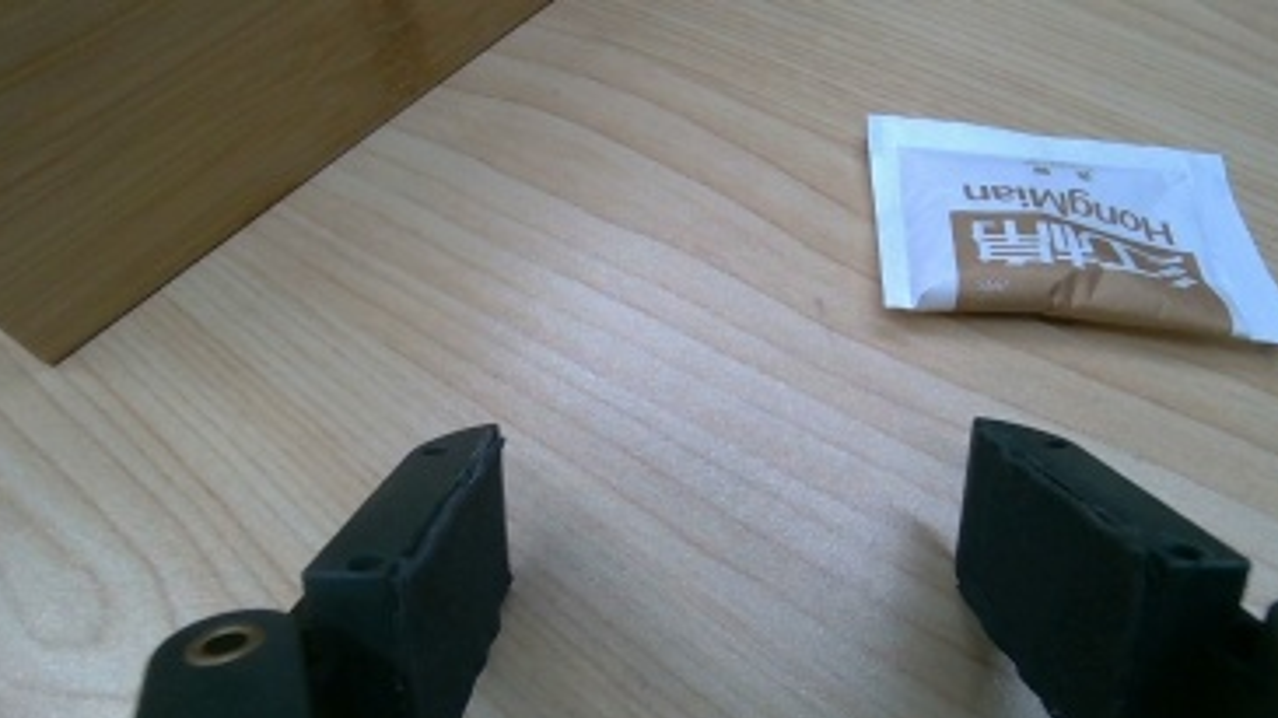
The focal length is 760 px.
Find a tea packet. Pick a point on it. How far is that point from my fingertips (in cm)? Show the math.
Where the fingertips would meet: at (731, 464), depth ≈ 11.2 cm
Tea packet: at (1080, 229), depth ≈ 12.7 cm
Ahead = object depth - fingertip depth = 12.7 - 11.2 = 1.5 cm
Right of the fingertips ≈ 6.0 cm
Down from the fingertips ≈ -3.8 cm
Straight-line distance = sqrt(ahead^2 + right^2 + down^2) = sqrt(1.5^2 + 6.0^2 + (-3.8)^2) = 7.3 cm
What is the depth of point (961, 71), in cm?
16.2
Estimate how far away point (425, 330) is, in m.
0.13
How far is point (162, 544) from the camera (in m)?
0.11
